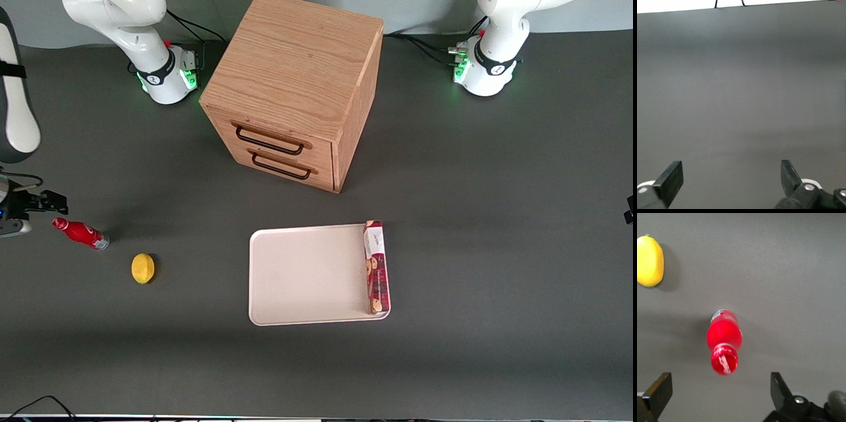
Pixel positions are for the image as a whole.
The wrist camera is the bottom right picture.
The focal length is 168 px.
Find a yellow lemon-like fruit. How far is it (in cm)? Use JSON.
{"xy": [646, 260], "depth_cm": 26.9}
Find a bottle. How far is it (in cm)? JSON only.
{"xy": [724, 340], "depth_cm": 19.6}
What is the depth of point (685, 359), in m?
0.35
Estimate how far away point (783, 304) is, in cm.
33.9
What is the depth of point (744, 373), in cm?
36.2
